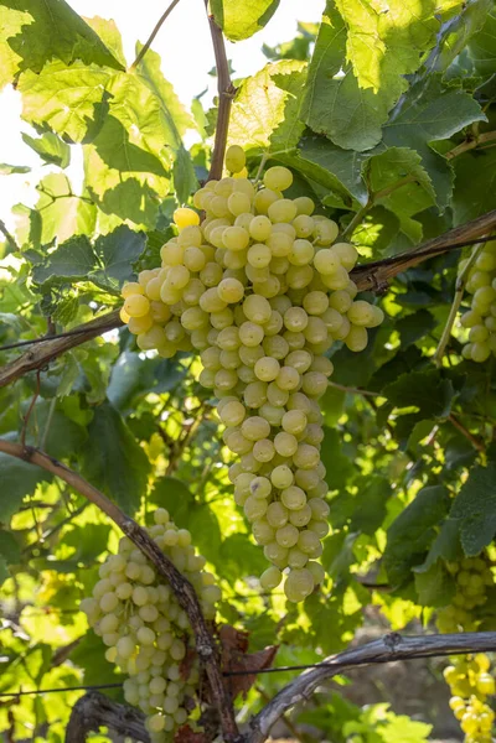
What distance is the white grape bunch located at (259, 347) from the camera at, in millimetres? I'd say 702 millimetres.
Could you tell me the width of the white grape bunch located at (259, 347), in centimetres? Probably around 14.0 centimetres.
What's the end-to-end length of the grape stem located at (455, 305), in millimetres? It's about 104 millimetres long.
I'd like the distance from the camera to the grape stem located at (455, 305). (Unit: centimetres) Depth: 91.6 centimetres.
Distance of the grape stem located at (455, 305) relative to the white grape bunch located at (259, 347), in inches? About 10.3 inches, straight-line.
